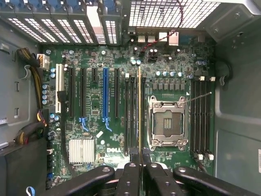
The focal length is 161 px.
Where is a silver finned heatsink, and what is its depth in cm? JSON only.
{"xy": [82, 149], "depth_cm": 28.8}
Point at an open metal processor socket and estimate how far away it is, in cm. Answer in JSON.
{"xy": [168, 122], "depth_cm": 30.0}
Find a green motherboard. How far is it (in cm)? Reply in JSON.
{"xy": [98, 53], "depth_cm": 29.7}
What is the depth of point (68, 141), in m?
0.29
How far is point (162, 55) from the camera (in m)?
0.30
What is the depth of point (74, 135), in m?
0.29
